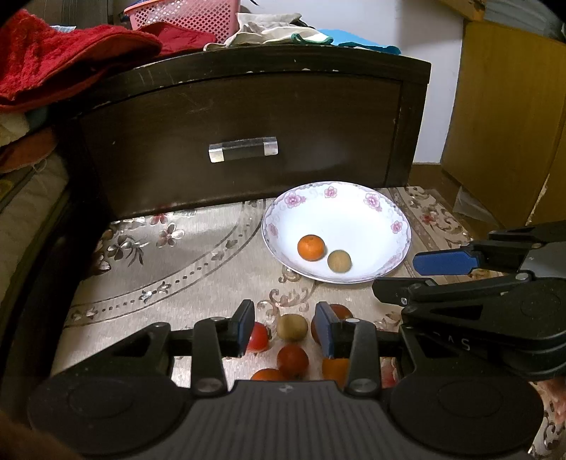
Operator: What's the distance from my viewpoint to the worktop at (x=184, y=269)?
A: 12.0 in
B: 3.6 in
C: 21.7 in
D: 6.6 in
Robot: A
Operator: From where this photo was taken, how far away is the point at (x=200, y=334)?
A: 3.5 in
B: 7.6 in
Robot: A
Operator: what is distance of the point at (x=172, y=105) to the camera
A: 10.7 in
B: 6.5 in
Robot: A
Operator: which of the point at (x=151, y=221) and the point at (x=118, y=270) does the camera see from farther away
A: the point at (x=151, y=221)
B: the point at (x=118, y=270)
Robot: A
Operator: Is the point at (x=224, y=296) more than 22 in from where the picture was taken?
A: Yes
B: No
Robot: B
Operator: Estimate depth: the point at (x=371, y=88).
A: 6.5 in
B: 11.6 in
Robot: B
